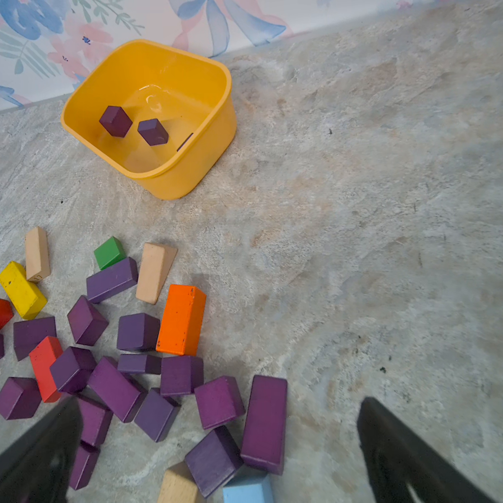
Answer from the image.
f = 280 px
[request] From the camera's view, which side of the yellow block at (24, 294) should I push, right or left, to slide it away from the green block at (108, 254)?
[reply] right
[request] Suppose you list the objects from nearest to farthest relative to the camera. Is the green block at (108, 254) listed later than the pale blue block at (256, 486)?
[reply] yes
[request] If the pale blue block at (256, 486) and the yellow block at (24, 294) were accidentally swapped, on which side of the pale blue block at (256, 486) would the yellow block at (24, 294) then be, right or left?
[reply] right
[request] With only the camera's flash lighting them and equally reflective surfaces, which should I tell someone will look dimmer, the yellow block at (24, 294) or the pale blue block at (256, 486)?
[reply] the yellow block
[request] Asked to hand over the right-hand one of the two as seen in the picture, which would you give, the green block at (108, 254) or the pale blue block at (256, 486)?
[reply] the pale blue block
